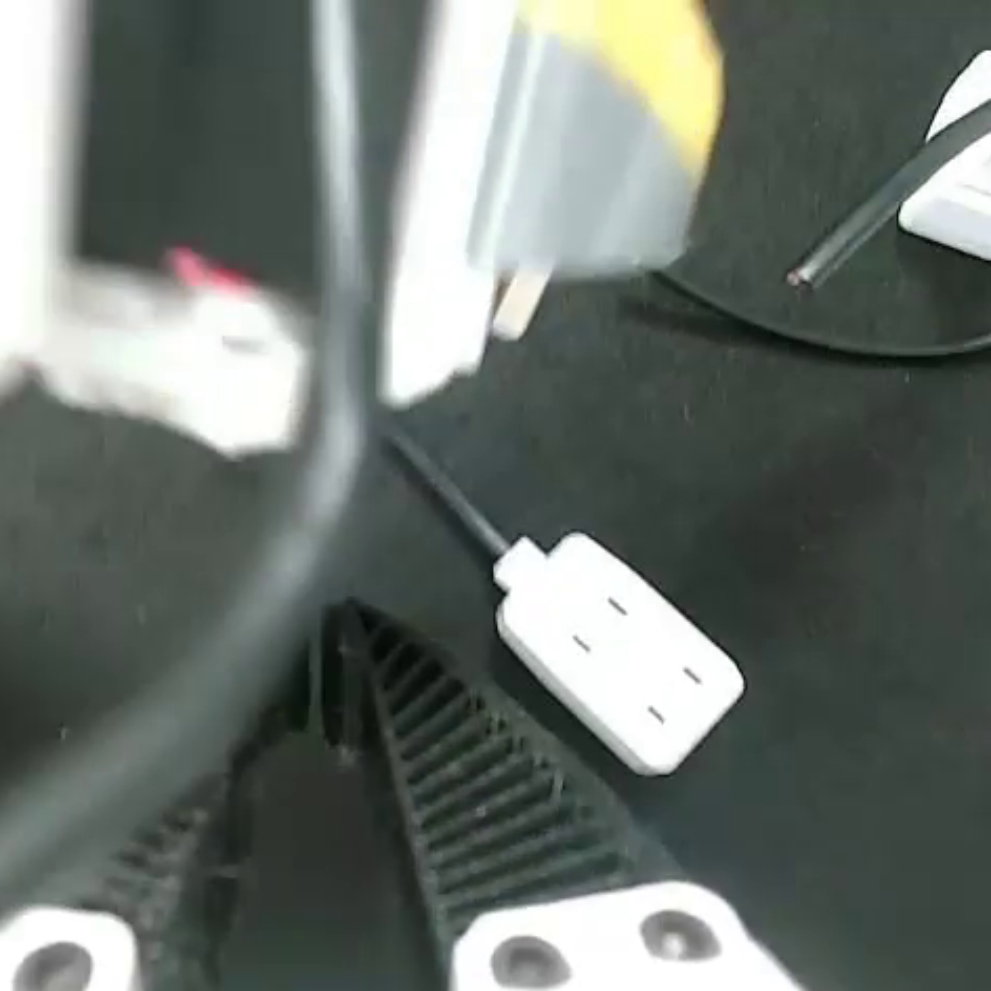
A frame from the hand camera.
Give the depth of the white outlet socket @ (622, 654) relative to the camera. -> ~210 mm
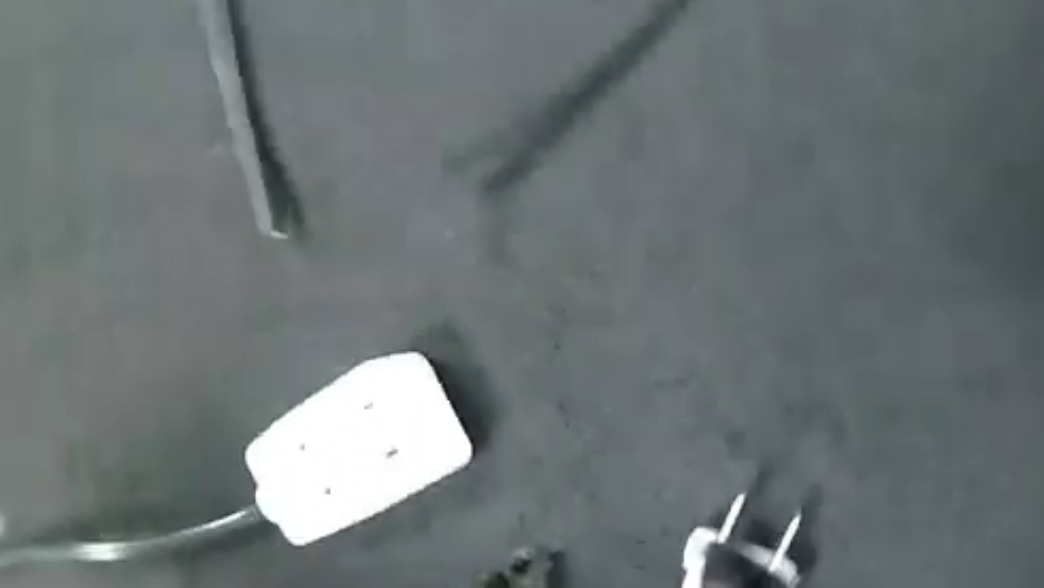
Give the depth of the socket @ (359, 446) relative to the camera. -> ~233 mm
